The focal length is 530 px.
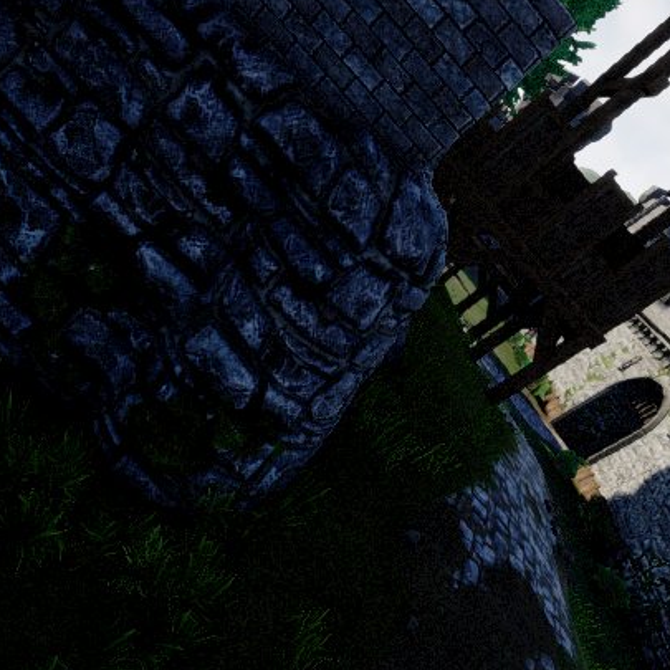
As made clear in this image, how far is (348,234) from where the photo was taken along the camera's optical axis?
17.0ft

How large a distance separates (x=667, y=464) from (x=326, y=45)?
92.1ft

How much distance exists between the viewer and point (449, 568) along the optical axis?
801cm

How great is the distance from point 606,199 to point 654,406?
23.8 m

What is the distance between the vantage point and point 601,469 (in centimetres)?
2900

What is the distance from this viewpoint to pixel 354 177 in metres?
5.17

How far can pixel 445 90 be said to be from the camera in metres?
5.09

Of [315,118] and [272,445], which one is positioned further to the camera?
[272,445]

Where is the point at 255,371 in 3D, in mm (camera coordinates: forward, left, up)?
(5519, 845, -383)

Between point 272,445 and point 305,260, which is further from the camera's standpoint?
point 272,445

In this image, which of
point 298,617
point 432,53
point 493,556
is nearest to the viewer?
point 432,53

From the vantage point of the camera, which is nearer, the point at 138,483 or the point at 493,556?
the point at 138,483

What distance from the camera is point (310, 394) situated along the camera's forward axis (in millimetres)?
5735

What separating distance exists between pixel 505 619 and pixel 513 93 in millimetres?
30122

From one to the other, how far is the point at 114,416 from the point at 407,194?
3993 mm

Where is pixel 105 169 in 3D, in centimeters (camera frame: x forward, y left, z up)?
(538, 240, 171)

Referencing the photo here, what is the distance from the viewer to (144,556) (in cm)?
539

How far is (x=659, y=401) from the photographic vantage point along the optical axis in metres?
30.6

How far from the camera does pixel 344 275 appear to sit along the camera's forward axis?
529cm

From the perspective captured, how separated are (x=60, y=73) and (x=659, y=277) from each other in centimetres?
1192

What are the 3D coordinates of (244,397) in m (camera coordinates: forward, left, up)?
(5.53, 0.97, -0.66)

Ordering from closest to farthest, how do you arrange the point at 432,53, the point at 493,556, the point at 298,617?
the point at 432,53
the point at 298,617
the point at 493,556

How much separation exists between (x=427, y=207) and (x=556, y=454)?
2886cm
